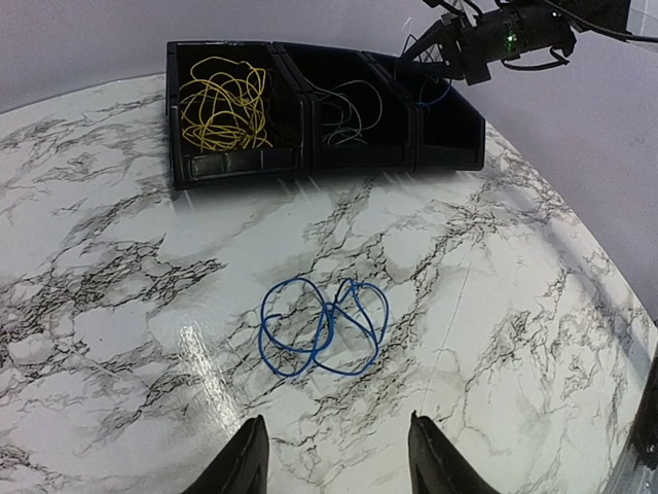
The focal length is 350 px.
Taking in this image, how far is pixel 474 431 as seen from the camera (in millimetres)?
236

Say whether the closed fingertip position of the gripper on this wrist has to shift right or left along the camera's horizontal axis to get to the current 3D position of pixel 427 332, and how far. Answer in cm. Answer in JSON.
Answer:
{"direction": "right", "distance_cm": 7.6}

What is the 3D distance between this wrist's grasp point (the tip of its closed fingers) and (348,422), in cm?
14.0

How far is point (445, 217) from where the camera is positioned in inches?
14.68

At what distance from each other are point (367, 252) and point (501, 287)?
15.3 cm

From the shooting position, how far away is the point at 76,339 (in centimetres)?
18.9

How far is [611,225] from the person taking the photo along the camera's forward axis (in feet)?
1.594

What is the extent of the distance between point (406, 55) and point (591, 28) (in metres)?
0.210

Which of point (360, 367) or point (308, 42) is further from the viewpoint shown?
point (308, 42)

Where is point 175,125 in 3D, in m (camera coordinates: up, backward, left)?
(0.101, -0.241, 0.126)

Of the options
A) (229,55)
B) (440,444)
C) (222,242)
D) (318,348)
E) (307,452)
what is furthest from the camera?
(229,55)

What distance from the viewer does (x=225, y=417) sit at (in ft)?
0.646

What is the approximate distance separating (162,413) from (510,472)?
267 mm

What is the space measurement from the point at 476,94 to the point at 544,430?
639 mm

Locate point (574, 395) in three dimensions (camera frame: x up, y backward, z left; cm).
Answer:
(-14.8, -28.3, -24.9)

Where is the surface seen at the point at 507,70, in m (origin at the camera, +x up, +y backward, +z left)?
(0.362, -0.564, -0.340)

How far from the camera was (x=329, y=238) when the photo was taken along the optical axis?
0.306 metres

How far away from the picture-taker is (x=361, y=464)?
0.203 meters

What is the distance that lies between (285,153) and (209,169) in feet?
0.220

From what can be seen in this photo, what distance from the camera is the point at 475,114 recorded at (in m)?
0.393

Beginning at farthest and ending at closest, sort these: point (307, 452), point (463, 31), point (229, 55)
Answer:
1. point (229, 55)
2. point (463, 31)
3. point (307, 452)

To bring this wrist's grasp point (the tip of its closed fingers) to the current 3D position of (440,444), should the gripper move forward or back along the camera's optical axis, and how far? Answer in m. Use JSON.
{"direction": "back", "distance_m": 0.020}

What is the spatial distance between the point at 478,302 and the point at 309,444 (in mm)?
207

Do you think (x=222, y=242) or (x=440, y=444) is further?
(x=222, y=242)

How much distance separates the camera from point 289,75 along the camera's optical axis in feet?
0.998

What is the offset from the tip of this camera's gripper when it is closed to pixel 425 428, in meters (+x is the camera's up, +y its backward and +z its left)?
(0.008, 0.012, -0.022)
